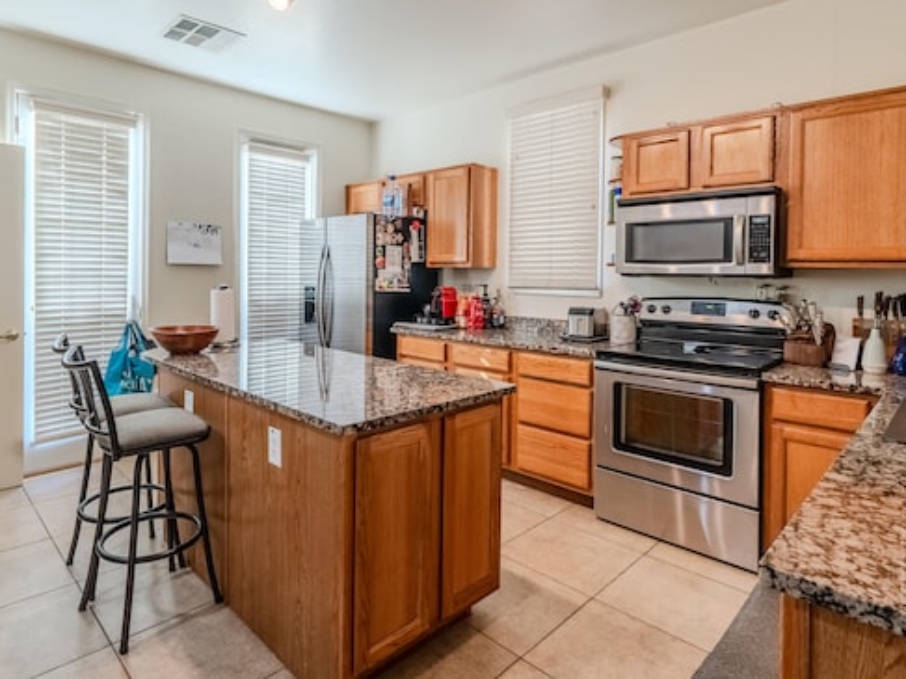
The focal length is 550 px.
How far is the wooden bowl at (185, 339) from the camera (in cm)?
274.8
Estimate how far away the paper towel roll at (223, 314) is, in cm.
312.1
